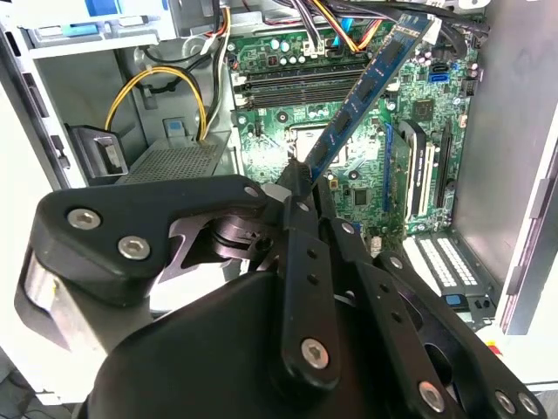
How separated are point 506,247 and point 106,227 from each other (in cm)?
35.3

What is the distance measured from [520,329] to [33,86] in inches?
16.24

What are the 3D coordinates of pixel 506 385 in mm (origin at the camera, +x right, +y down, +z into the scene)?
(56, 44, 84)

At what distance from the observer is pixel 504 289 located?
28.3cm

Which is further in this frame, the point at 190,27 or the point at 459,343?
the point at 190,27

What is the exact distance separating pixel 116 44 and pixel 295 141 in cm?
21.3

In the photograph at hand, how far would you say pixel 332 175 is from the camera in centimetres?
39.3

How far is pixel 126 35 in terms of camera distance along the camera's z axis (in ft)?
0.647

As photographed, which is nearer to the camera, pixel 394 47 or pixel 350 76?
pixel 394 47

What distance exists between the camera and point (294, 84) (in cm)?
34.3

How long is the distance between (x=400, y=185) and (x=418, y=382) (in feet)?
0.962

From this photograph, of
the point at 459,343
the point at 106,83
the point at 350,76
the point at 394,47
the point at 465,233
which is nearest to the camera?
the point at 459,343

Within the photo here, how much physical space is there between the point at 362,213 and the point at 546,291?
0.193 m

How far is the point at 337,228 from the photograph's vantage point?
12.7 cm

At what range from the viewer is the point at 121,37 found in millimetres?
197

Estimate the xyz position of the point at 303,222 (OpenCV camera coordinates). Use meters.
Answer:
(0.009, 0.005, 0.119)

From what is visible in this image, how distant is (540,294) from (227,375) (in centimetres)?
31.2

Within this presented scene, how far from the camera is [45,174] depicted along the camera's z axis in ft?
0.758

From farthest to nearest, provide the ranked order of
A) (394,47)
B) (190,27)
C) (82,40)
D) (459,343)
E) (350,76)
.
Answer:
(350,76) → (190,27) → (82,40) → (394,47) → (459,343)

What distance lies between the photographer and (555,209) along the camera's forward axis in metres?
0.236

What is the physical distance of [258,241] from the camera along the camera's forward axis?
11.5 cm

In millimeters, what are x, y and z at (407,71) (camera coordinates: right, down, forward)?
(128, -133, 338)

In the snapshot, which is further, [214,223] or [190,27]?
[190,27]
